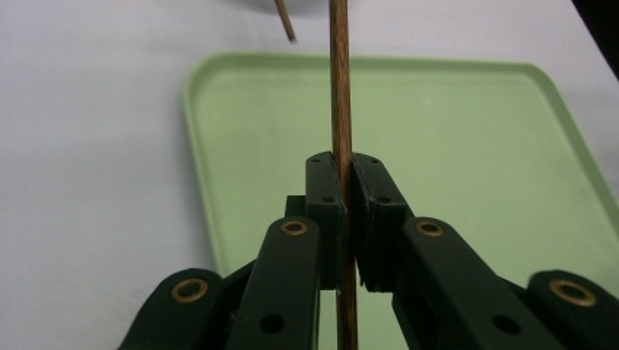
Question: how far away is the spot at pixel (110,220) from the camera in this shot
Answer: 0.143m

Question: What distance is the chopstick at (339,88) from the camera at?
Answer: 0.107m

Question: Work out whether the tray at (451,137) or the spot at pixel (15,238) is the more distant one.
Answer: The tray at (451,137)

